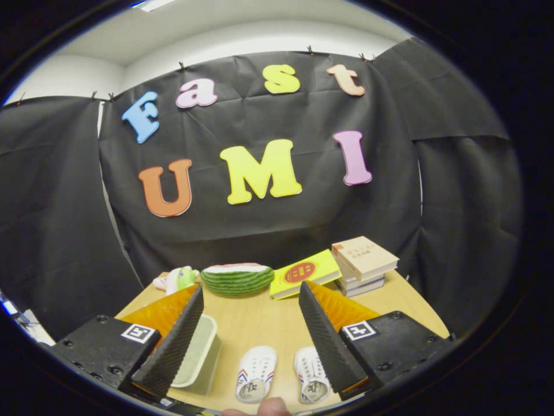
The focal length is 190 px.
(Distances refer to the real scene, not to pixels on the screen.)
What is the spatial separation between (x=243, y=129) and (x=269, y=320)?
907 mm

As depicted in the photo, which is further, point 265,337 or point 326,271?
point 326,271

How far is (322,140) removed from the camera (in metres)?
0.84

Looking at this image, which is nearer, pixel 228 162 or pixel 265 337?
pixel 265 337

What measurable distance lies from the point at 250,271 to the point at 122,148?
99.9 centimetres

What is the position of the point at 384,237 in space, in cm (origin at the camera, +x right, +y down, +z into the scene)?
(63.7, 18.7, 94.0)

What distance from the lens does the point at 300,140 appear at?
2.739 feet

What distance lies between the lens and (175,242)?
2.720ft

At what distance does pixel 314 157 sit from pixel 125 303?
146.6 cm

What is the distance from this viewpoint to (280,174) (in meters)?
0.85

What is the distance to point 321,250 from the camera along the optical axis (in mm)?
909

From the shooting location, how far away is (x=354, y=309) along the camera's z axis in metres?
0.09

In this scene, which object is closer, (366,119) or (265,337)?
(265,337)

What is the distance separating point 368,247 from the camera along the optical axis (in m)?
0.70

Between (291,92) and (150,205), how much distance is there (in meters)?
1.00

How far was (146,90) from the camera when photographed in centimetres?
66.7

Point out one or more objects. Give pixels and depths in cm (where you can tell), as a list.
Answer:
- light wooden table [265, 323]: 48.9 cm
- pale green storage box [201, 352]
- yellow book [304, 273]: 65.2 cm
- slice-shaped watermelon toy [237, 278]: 59.9 cm

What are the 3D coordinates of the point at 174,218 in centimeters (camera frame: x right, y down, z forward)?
(-50.5, 6.1, 82.4)
